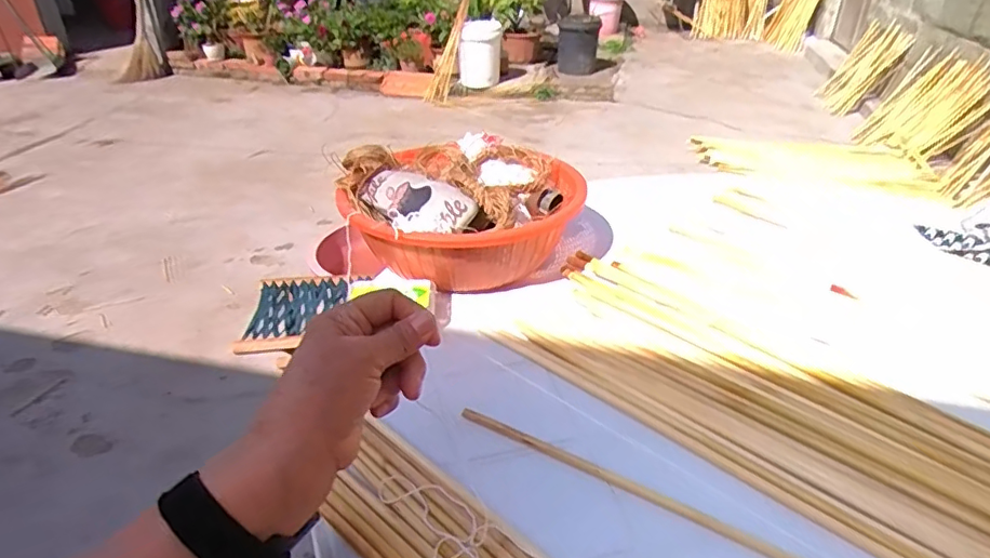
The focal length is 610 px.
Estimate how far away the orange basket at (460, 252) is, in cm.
66.2
